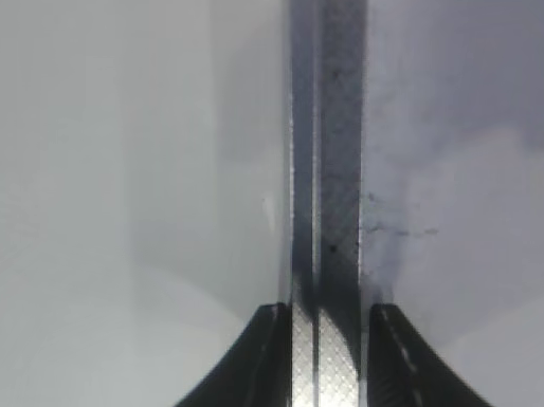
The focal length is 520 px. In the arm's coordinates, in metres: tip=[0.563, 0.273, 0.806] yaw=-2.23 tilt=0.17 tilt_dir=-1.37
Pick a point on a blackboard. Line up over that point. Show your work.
Blackboard: pixel (488, 236)
Where the gripper would land: (326, 337)
Offset right in the image ≈ 0.039 m
Offset up in the image ≈ 0.024 m
Image right, in the arm's axes = (cos(yaw), sin(yaw)) = (cos(-2.23), sin(-2.23)) = (-0.612, -0.790)
Image up, in the arm's axes = (-sin(yaw), cos(yaw)) = (0.790, -0.612)
Move = offset right * image right + offset up * image up = 0.039 * (-0.612, -0.790) + 0.024 * (0.790, -0.612) = (-0.005, -0.045) m
Target = tip + move = (0.563, 0.273) + (-0.005, -0.045) = (0.558, 0.228) m
Length of the move = sqrt((-0.005)^2 + (-0.045)^2) = 0.045 m
Lined up to begin with (within 0.02 m)? 0.045 >= 0.02, so no
